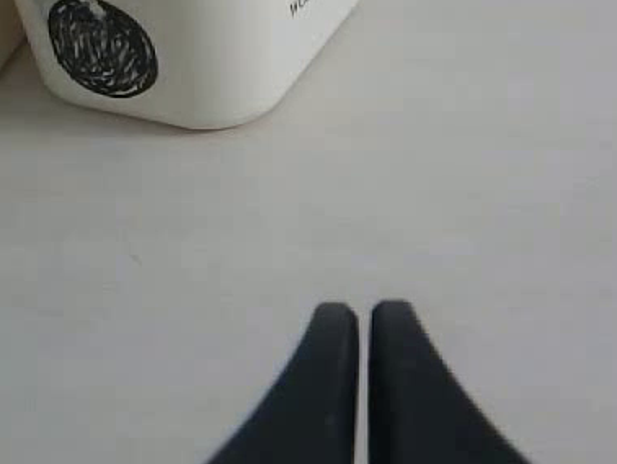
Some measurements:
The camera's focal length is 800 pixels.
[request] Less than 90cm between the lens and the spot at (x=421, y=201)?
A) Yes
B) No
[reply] A)
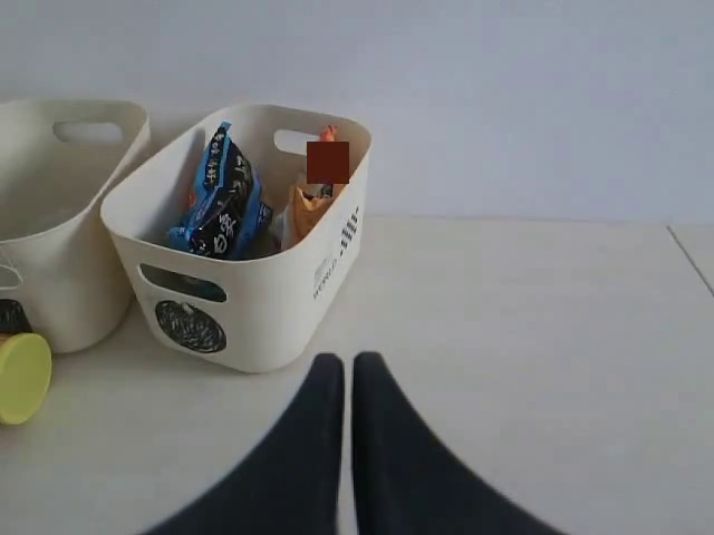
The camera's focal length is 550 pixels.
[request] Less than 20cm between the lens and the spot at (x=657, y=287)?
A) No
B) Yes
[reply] A)
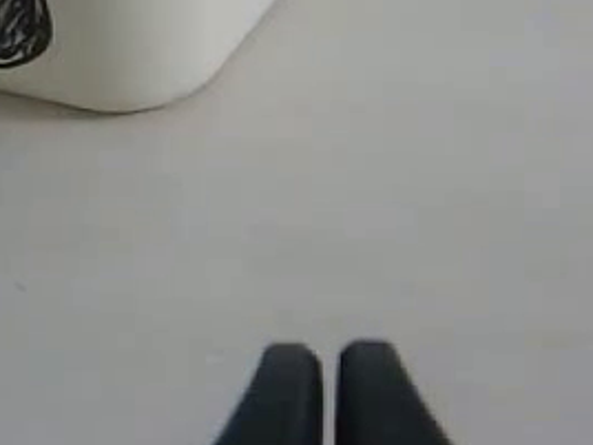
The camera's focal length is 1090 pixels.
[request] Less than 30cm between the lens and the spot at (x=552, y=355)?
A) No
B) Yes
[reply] A)
